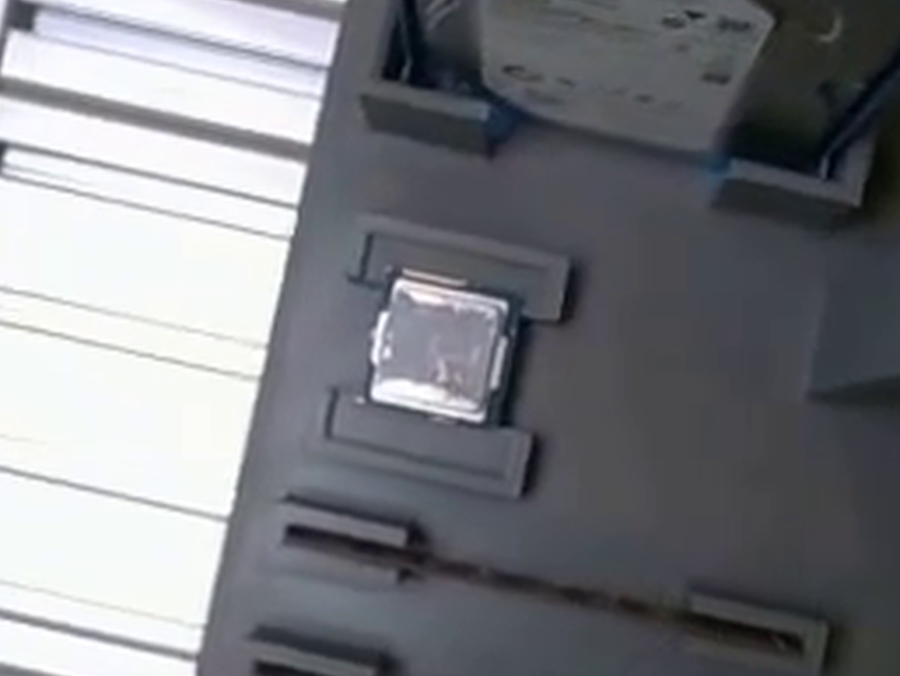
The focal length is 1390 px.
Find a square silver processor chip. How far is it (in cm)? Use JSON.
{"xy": [442, 334], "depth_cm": 35.9}
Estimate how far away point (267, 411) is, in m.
0.369
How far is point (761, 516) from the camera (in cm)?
37.0
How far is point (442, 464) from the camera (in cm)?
36.1
